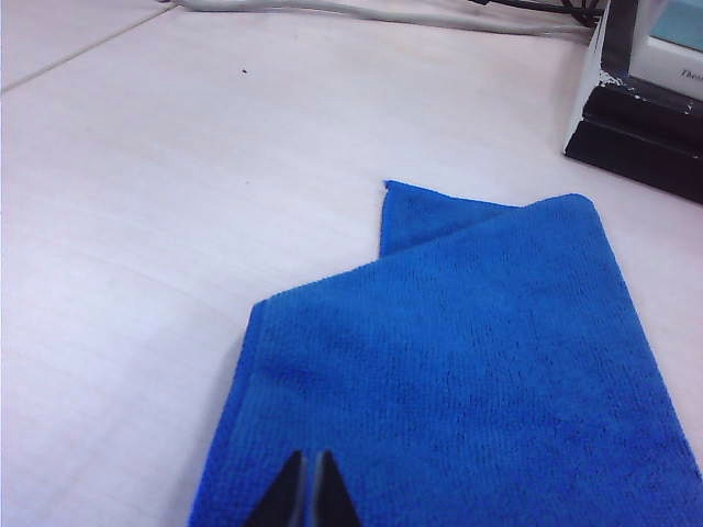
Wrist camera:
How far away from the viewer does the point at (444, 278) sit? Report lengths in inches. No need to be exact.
9 inches
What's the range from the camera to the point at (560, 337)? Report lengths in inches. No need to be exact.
8 inches
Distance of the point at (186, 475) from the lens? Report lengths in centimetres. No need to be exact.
17 centimetres
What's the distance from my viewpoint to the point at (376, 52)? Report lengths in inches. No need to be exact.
16 inches
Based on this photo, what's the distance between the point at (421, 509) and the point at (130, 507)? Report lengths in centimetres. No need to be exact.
9 centimetres
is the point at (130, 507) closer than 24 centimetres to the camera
yes
